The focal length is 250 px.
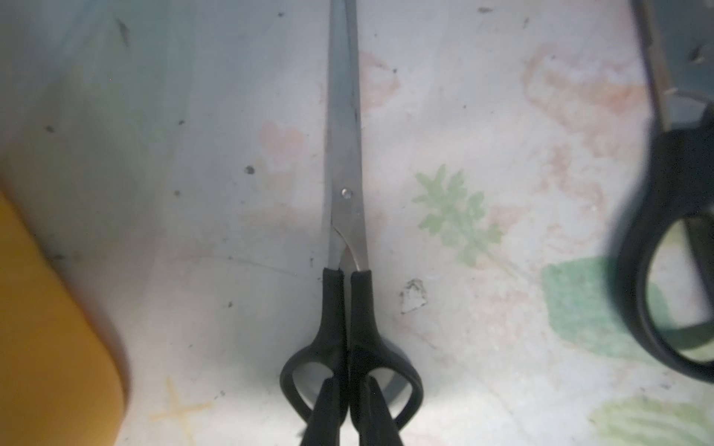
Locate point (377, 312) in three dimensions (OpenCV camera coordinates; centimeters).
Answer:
(1.0, 2.7, 9.2)

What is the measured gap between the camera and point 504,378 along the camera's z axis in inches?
3.61

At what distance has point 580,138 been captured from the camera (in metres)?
0.077

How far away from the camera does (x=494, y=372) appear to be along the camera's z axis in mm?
92

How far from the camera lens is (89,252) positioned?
0.328 ft

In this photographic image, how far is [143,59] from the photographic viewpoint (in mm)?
86

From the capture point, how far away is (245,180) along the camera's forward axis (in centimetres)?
8.9

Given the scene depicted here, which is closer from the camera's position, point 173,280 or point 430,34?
point 430,34

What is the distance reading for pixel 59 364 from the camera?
0.087 metres

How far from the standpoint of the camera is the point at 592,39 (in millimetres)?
72

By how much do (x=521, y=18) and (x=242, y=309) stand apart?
12.9 centimetres

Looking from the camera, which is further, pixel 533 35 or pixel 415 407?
pixel 415 407

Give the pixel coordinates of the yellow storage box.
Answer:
(47, 328)

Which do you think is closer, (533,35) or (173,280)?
(533,35)

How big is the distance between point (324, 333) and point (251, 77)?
0.085 metres

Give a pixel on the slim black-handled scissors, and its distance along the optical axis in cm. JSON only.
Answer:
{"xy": [345, 154], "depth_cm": 8.5}

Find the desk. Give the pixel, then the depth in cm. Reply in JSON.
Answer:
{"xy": [502, 97], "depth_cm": 7.7}

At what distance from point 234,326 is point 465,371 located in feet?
0.294

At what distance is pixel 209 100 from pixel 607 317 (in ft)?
0.500

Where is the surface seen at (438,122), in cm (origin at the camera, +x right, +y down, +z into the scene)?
(2.8, -3.3, 8.0)
